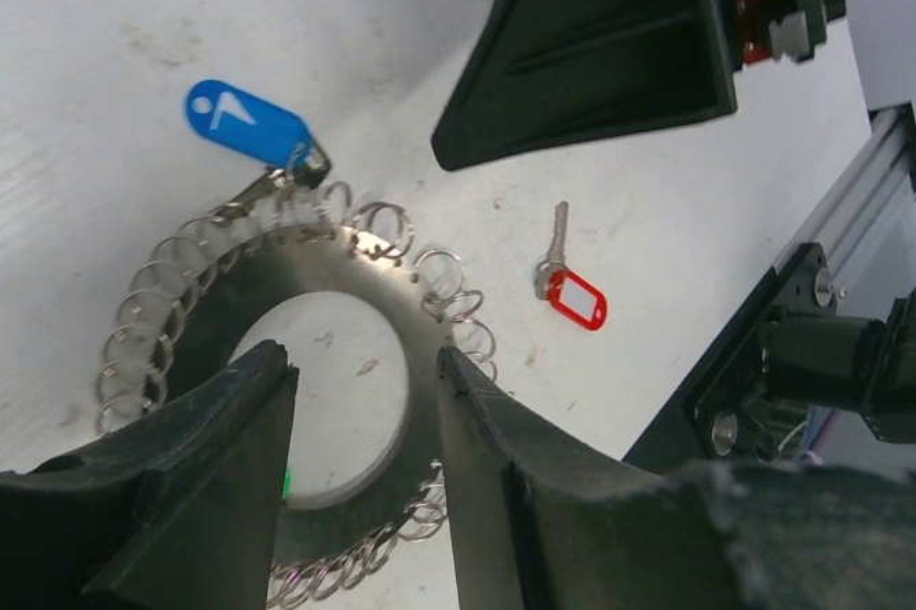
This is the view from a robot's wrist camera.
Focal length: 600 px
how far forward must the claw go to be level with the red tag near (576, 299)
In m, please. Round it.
0.12 m

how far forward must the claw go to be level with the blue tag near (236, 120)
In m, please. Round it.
0.10 m

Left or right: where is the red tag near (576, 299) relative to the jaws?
right

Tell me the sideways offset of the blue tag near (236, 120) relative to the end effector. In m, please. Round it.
left by 0.05 m

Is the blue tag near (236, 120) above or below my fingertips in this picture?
above

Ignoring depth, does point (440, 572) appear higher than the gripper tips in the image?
no

